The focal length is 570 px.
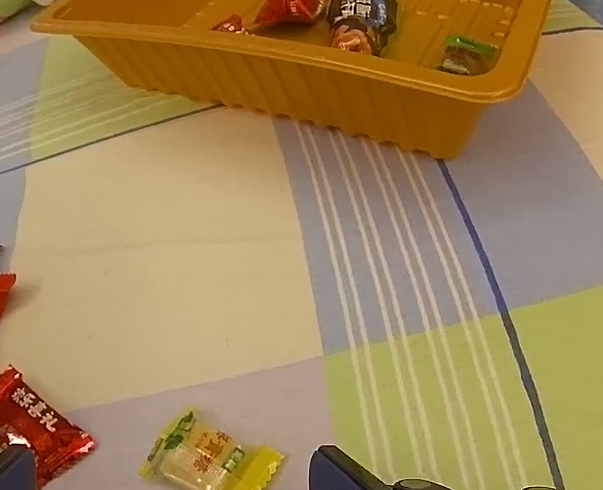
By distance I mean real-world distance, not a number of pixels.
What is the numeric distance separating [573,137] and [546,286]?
9.7 cm

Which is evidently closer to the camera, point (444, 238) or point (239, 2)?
point (444, 238)

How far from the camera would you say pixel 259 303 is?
0.772 ft

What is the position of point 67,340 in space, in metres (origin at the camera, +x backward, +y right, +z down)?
(-0.236, -0.101, 0.041)

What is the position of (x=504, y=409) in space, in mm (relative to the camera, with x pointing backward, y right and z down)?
(-191, 74, 55)

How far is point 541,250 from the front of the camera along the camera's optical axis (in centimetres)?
23.2

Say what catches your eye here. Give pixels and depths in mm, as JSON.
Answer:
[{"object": "yellow-wrapped candy", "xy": [214, 467], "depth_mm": 180}]

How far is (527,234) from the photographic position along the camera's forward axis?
9.39 inches

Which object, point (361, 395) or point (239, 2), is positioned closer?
point (361, 395)

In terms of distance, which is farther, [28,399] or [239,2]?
[239,2]

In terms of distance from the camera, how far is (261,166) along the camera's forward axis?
0.288m

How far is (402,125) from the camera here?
0.259 meters

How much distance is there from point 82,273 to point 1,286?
39 millimetres

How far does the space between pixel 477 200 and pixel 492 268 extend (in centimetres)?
3.8

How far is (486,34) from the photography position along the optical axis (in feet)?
1.088

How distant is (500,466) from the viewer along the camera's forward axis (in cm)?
17.8

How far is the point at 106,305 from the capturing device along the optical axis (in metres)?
0.245

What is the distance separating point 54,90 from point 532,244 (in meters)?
0.322
